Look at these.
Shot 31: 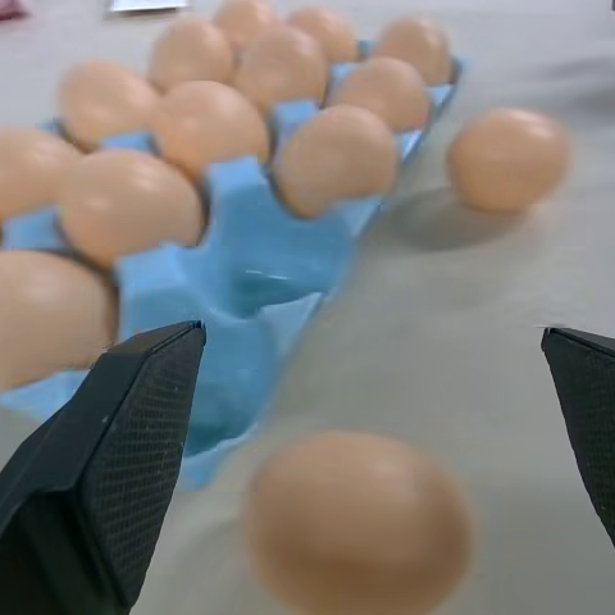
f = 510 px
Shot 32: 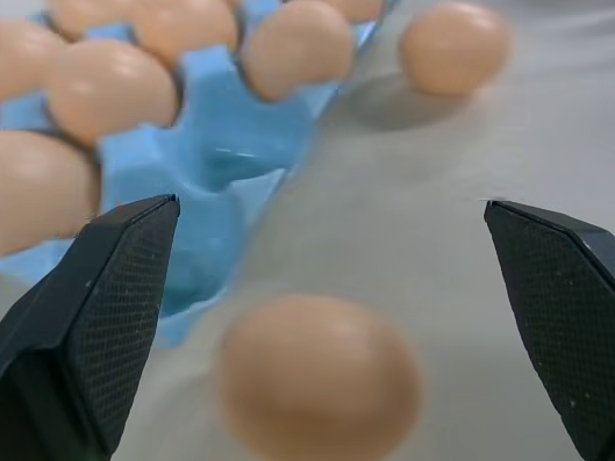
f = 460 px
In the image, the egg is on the right.
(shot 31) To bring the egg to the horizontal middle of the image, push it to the left.
